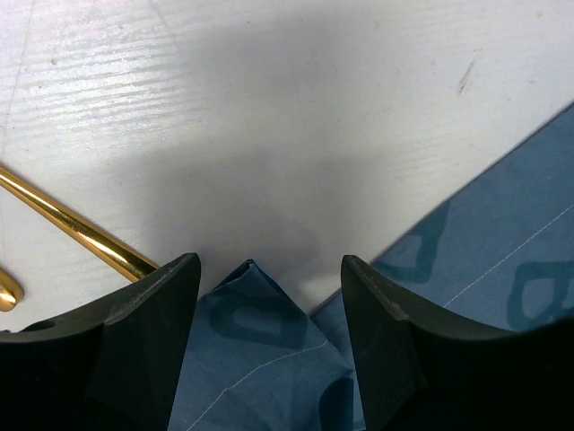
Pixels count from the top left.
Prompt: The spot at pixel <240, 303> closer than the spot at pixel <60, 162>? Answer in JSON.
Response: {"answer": false}

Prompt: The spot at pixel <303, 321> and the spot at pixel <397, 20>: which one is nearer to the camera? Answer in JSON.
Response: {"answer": "spot at pixel <397, 20>"}

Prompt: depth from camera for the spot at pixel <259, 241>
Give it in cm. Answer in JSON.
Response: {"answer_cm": 15.0}

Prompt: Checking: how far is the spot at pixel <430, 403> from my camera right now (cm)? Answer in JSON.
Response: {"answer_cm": 6.5}

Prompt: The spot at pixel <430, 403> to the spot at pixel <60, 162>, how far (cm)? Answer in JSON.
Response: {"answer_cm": 13.5}

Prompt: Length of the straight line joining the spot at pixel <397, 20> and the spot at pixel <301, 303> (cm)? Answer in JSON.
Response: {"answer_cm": 12.4}

